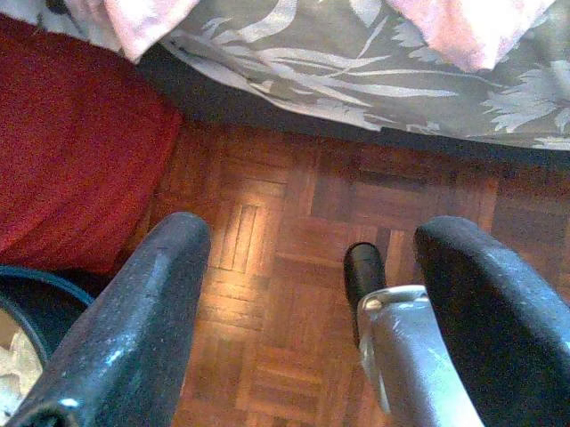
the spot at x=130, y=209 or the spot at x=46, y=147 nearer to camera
spot at x=46, y=147
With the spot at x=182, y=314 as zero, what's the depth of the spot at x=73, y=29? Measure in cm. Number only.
25.4
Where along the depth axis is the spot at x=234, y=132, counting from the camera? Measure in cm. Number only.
67.6
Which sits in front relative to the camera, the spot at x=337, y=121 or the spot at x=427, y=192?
spot at x=337, y=121
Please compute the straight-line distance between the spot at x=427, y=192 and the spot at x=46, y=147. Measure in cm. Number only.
58.6
